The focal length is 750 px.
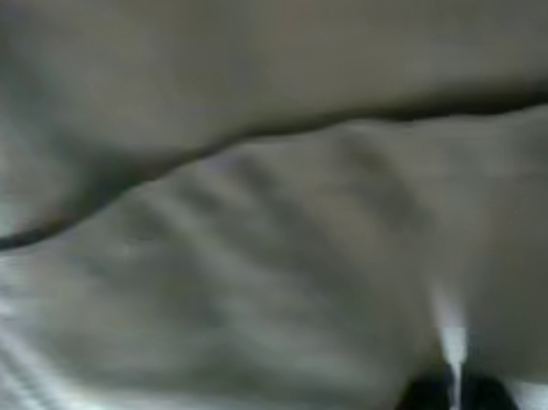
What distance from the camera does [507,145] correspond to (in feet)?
0.251

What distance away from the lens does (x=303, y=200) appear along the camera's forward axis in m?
0.087

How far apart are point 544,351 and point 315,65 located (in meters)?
0.045

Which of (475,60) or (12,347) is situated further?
(12,347)

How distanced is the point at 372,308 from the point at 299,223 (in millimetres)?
14

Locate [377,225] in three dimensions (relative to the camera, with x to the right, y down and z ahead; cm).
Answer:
(1.2, 0.2, 8.5)

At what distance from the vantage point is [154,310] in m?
0.101

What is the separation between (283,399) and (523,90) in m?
0.053

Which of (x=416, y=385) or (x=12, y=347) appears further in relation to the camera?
(x=12, y=347)

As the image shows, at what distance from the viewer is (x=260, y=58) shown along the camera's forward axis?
79 millimetres

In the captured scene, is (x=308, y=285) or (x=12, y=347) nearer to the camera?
(x=308, y=285)

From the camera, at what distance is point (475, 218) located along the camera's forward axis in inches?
3.22

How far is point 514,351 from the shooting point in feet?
0.293

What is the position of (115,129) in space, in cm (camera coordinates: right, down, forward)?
(-1.7, -0.9, 9.0)

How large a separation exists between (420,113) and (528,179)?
0.046 ft

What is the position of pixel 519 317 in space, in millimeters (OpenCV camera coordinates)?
(29, 14, 87)

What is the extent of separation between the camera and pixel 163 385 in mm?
107

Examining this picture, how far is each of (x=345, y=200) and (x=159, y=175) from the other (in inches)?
0.88

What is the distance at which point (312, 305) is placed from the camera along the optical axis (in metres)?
0.092

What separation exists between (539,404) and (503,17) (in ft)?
0.169

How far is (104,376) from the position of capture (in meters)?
0.110
